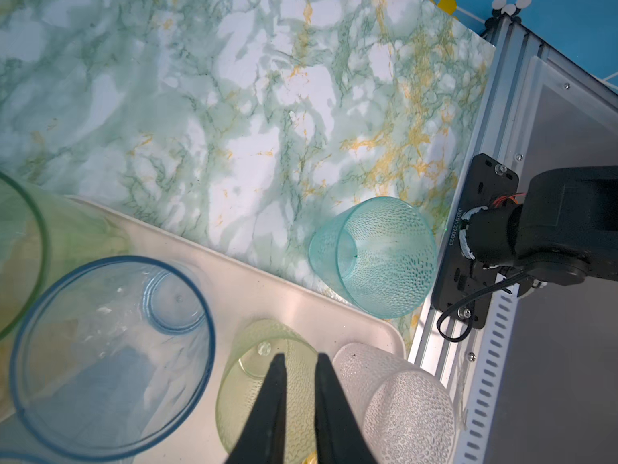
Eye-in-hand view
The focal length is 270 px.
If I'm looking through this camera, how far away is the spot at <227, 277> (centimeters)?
about 27.2 centimeters
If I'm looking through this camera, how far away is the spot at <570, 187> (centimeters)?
about 23.2 centimeters
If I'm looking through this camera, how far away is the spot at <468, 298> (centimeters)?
about 29.8 centimeters
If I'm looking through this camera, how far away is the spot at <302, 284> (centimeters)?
about 29.4 centimeters
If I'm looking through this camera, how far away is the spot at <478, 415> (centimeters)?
about 34.3 centimeters
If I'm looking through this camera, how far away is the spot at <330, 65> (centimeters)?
about 31.9 centimeters
